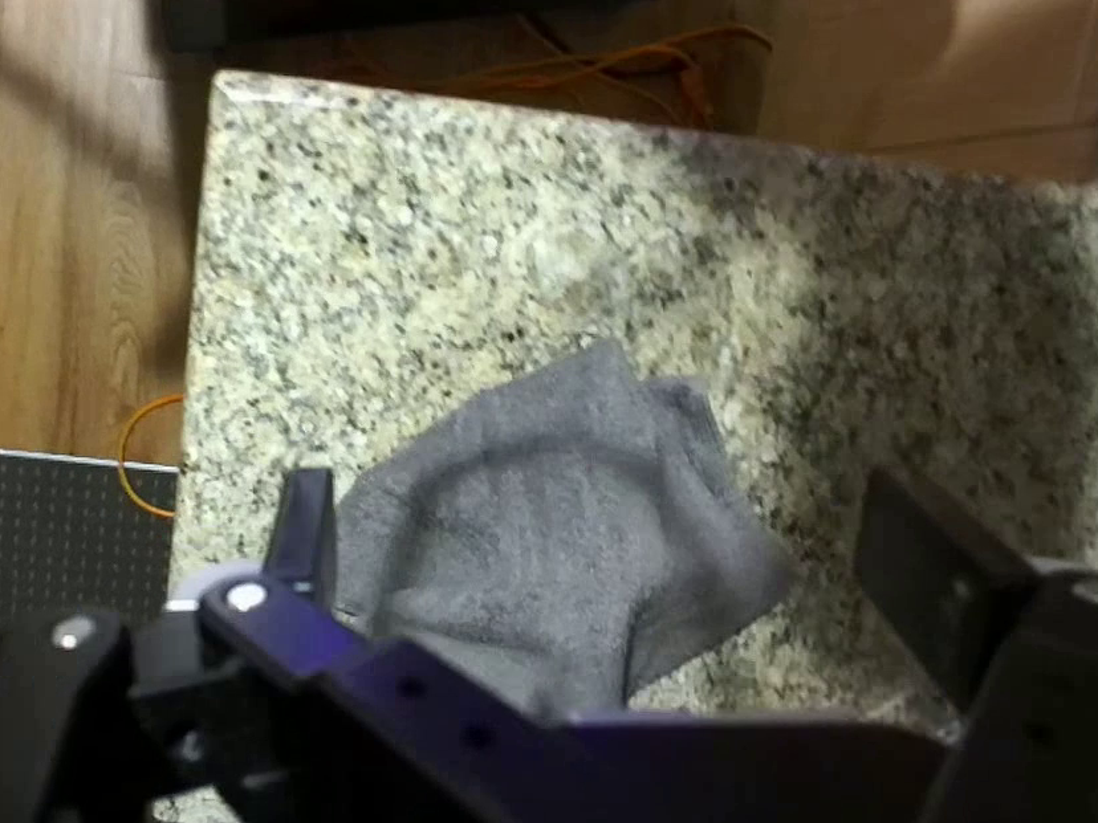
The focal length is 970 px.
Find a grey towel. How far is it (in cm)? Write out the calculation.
Position in the image: (554, 536)
Opposite edges: (458, 408), (645, 685)
Apparent size = √((645 - 458)² + (685 - 408)²) = 334 px
Actual size ≈ 20.1 cm
Distance from the camera = focal length · actual size / apparent size = 970 · 20.1 / 334 = 58.4 cm
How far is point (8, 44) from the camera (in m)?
1.388
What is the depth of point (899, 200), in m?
0.605
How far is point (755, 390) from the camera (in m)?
0.625
